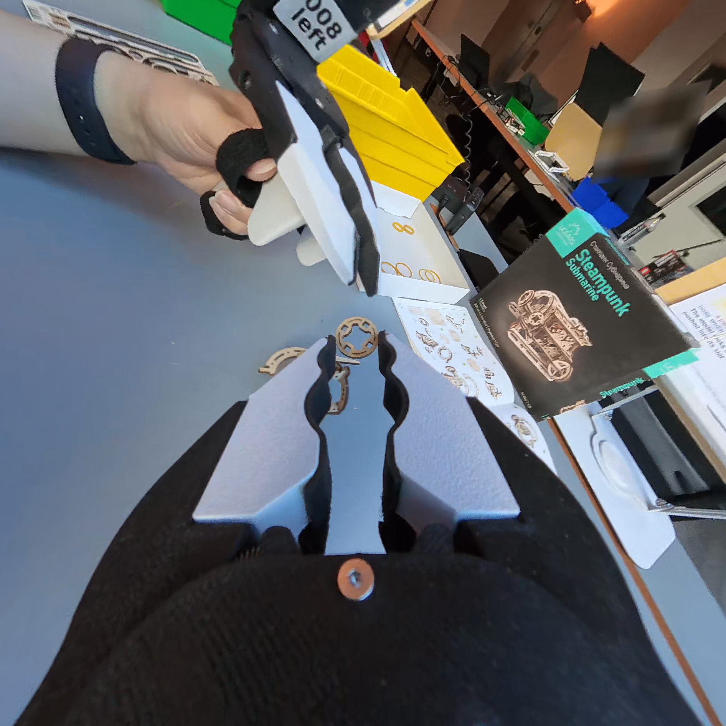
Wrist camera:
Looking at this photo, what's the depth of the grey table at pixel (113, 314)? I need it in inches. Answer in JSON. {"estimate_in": 8.2}
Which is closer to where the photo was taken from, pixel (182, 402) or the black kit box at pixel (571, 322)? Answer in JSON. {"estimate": "pixel (182, 402)"}
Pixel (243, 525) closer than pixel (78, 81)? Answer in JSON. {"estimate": true}
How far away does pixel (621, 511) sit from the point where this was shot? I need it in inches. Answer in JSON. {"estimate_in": 15.7}
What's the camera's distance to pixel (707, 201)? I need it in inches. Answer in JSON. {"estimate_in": 120.4}
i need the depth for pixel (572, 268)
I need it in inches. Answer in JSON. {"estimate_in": 14.1}
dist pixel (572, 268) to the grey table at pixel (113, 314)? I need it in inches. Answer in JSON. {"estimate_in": 17.5}
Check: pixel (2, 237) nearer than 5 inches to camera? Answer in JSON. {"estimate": false}
